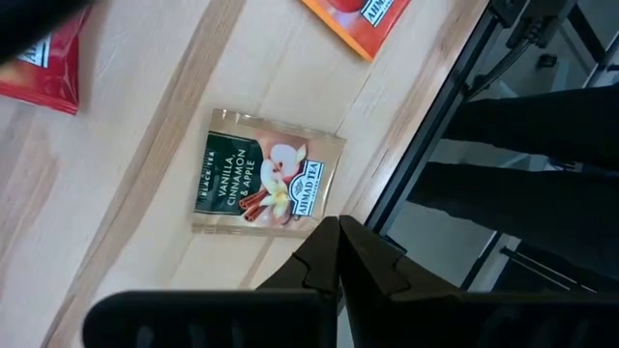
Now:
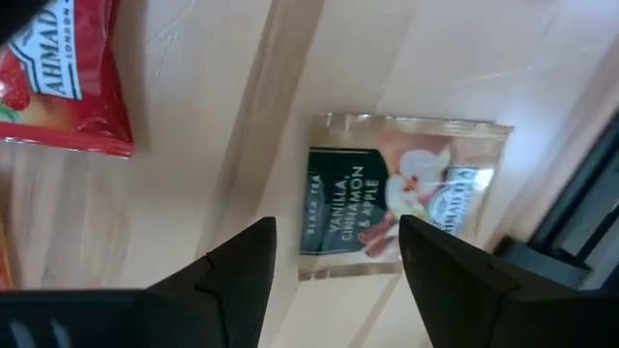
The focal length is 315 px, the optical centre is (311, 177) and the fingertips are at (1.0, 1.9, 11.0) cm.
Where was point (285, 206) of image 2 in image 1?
[187, 171]
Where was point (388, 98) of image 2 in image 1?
[266, 107]
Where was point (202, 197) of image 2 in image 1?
[125, 156]
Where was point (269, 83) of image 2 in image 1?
[185, 84]
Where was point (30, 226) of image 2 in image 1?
out of view
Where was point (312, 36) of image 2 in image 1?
[217, 61]
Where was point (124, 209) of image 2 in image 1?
[57, 156]
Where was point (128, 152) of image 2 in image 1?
[73, 111]
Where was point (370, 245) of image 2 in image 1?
[248, 210]
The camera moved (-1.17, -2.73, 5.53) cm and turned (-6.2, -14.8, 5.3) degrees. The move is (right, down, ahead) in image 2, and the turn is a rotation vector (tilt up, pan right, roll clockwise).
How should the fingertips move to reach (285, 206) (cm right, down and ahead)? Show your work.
Match in image 1: (187, 171)
Lens distortion: small
Without the rotation = (187, 171) rotated by (6.2, 14.8, -5.3) degrees = (272, 145)
Disparity in y = 145 − 206 = -61 px
Pixels from centre = 145 − 177 = -32 px
Depth = (focal length × move down − pixels from centre × move ahead) ÷ disparity = (315 × (-2.73) − (-32) × 5.53) ÷ (-61) = (-859.95 − (-176.96)) ÷ (-61) = -682.99 ÷ (-61) = 11.2 cm
Right of the camera = (x − centre x) × depth ÷ focal length = (285 − 311) × 11.2 ÷ 315 = -0.9 cm
Down from the camera = (y − centre y) × depth ÷ focal length = (206 − 177) × 11.2 ÷ 315 = 1.0 cm
From the fingertips = (right, down, depth) − fingertips = (-0.9, 1.0, 11.2) − (1.0, 1.9, 11.0) = (-1.9, -0.9, 0.2) cm
Between the fingers? maybe
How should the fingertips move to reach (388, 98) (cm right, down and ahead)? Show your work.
Match in image 1: (266, 107)
Lens distortion: small
Without the rotation = (266, 107) rotated by (6.2, 14.8, -5.3) degrees = (340, 71)
Disparity in x = 340 − 388 = -48 px
Pixels from centre = 340 − 311 = 29 px
Depth = (focal length × move right − pixels from centre × move ahead) ÷ disparity = (315 × (-1.17) − 29 × 5.53) ÷ (-48) = (-368.55 − 160.37) ÷ (-48) = -528.92 ÷ (-48) = 11.0 cm
Right of the camera = (x − centre x) × depth ÷ focal length = (388 − 311) × 11.0 ÷ 315 = 2.7 cm
Down from the camera = (y − centre y) × depth ÷ focal length = (98 − 177) × 11.0 ÷ 315 = -2.8 cm
From the fingertips = (right, down, depth) − fingertips = (2.7, -2.8, 11.0) − (1.0, 1.9, 11.0) = (1.7, -4.7, 0.0) cm
Between the fingers? no
